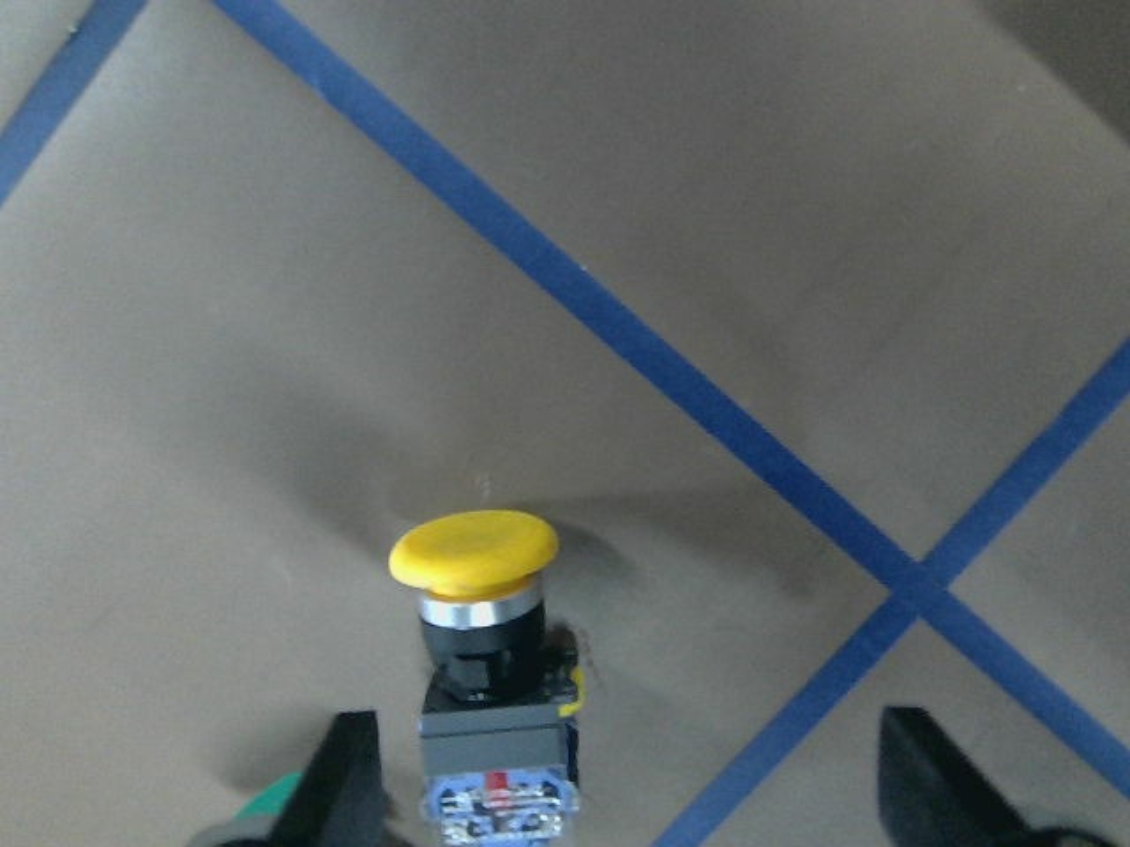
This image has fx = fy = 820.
What's your best estimate of how long the yellow button at pixel (468, 556) is? Tell me briefly.
About 4.1 centimetres.

For this image, determine the depth of the yellow button at pixel (468, 556). Tell me briefly.
Roughly 19.3 centimetres from the viewpoint.

